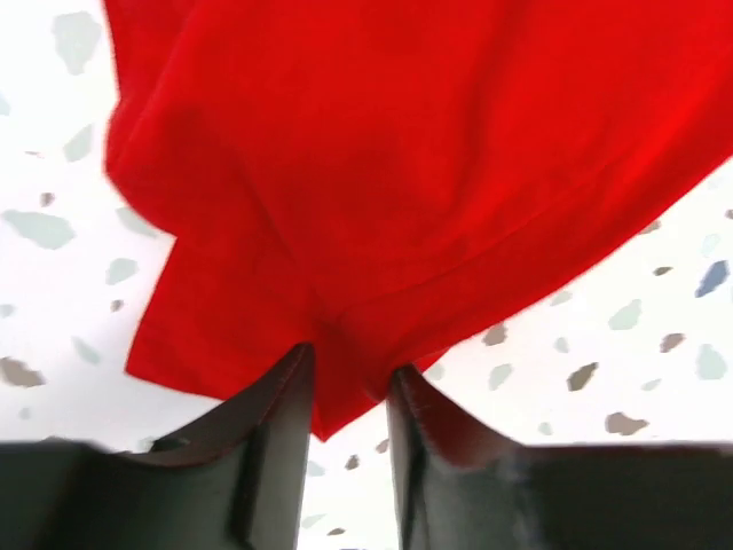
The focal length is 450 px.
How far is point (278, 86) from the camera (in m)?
0.133
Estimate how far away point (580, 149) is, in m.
0.145
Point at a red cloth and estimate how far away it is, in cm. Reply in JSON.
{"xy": [375, 174], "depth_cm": 14.4}
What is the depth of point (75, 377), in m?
0.175
